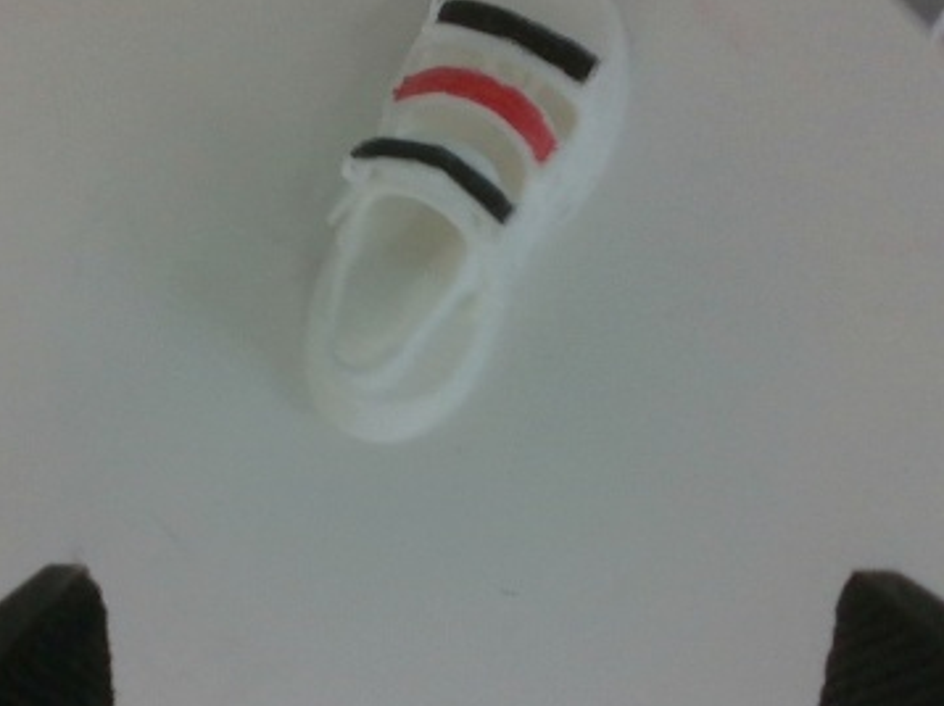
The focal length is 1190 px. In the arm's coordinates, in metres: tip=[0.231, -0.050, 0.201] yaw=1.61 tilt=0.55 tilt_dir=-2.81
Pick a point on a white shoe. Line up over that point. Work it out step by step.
White shoe: pixel (462, 196)
Going straight down, the gripper lands at: (553, 597)
Offset right in the image ~ -0.015 m
Offset up in the image ~ 0.089 m
Image right, in the arm's axes = (cos(yaw), sin(yaw)) = (cos(1.61), sin(1.61)) = (-0.039, 0.999)
Image up, in the arm's axes = (-sin(yaw), cos(yaw)) = (-0.999, -0.039)
Move = offset right * image right + offset up * image up = -0.015 * (-0.039, 0.999) + 0.089 * (-0.999, -0.039) = (-0.088, -0.018) m
Goal = tip + move = (0.231, -0.050) + (-0.088, -0.018) = (0.143, -0.068) m
Distance to move = sqrt((-0.088)**2 + (-0.018)**2) = 0.090 m
Already lined up (within 0.02 m)? 0.090 >= 0.02, so no
